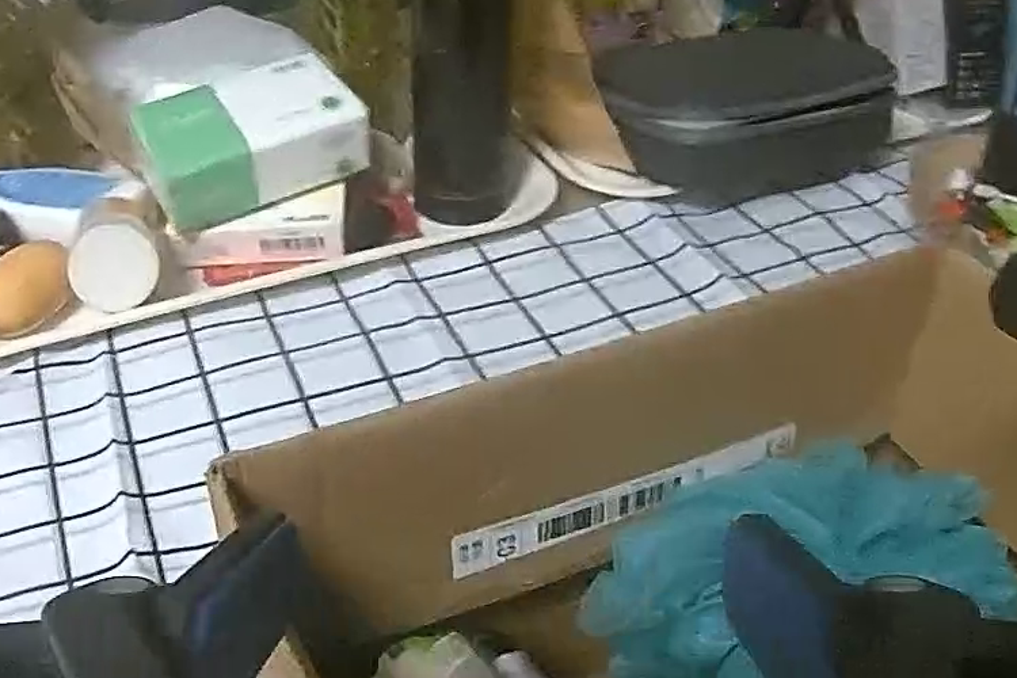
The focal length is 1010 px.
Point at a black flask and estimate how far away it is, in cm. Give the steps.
Pixel: (465, 38)
Endpoints: (413, 32), (511, 35)
Apparent size = √((511 − 413)² + (35 − 32)²) = 98 px
Real size ≈ 5.9 cm
Depth = focal length × real size / apparent size = 1010 × 5.9 / 98 = 60.8 cm
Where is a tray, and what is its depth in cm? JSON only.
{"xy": [8, 336], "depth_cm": 53.4}
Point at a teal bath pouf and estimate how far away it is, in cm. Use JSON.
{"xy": [849, 513], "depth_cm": 26.5}
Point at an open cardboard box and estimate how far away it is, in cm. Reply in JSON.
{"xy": [930, 350], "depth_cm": 34.7}
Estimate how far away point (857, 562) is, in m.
0.254
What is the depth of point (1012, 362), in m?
0.314
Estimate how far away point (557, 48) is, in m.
0.654
